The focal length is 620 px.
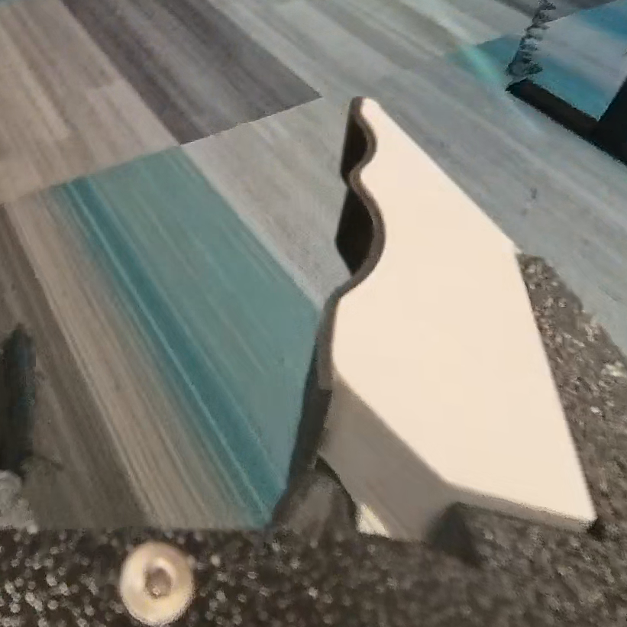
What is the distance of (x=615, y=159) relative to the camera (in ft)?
5.687

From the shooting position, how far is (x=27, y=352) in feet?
3.502

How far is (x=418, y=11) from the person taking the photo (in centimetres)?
207.2

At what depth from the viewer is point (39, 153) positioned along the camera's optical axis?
4.399 ft

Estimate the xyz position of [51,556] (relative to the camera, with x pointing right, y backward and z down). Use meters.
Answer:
(-0.022, -0.054, 0.020)

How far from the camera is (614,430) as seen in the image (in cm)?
8.1

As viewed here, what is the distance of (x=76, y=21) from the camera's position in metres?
1.701

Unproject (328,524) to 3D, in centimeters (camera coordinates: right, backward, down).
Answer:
(0.0, -6.8, 1.9)

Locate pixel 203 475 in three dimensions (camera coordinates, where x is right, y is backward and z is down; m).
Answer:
(-0.183, -1.040, 0.242)

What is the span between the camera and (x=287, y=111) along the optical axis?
161.3 centimetres

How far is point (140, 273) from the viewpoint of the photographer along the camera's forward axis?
121.7cm

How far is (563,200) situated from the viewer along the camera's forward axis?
1602mm
